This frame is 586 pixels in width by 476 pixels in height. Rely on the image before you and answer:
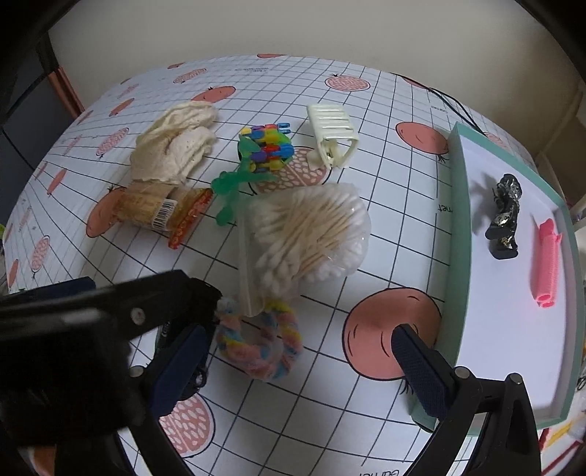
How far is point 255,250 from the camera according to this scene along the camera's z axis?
11.9 cm

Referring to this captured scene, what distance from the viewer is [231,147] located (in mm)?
199

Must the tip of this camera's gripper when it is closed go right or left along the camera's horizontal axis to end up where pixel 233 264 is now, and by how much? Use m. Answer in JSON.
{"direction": "left", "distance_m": 0.045}

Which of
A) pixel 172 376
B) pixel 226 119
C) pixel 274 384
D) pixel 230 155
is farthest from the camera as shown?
pixel 226 119

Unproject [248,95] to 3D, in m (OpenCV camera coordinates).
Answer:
(-0.066, -0.224, 0.245)

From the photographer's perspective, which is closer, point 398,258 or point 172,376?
point 172,376

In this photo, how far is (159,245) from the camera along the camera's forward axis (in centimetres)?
16.0

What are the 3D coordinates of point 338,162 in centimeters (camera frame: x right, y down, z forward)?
(3.3, -7.7, 16.7)

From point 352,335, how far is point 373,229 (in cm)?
7.7

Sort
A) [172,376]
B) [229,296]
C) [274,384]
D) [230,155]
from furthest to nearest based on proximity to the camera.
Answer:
[230,155] → [229,296] → [274,384] → [172,376]

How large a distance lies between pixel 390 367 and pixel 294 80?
36.8 centimetres

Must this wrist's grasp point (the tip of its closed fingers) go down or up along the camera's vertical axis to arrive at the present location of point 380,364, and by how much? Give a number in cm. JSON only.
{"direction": "down", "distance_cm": 2.9}

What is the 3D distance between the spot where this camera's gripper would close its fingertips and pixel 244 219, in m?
0.073

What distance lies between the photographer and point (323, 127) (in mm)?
137

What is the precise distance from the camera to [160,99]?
10.87 inches

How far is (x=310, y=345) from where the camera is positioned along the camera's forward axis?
129 millimetres

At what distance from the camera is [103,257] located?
0.518 ft

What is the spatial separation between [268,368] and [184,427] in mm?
89

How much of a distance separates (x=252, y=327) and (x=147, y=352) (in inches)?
3.35

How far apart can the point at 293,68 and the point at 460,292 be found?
0.400 metres

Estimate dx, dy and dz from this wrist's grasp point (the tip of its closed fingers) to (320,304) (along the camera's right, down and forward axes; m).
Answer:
(0.014, -0.008, 0.010)

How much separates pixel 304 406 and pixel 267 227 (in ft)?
0.359

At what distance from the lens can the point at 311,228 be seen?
12.2 centimetres

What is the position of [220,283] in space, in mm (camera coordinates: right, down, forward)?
(-51, 17, 146)

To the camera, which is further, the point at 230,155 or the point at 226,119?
the point at 226,119

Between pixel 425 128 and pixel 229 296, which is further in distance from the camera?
pixel 425 128

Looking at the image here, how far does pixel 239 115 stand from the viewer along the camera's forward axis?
0.731ft
